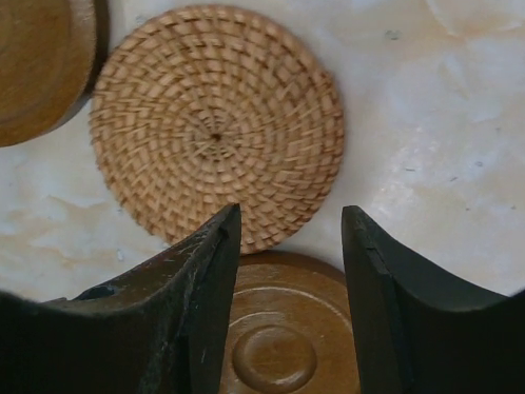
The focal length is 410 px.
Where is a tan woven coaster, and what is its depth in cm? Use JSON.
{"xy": [215, 112], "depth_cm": 17.0}
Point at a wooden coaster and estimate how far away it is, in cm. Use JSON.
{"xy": [291, 349], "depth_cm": 19.7}
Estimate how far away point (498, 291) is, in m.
0.192
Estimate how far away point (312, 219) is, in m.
0.187
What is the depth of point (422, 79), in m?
0.167
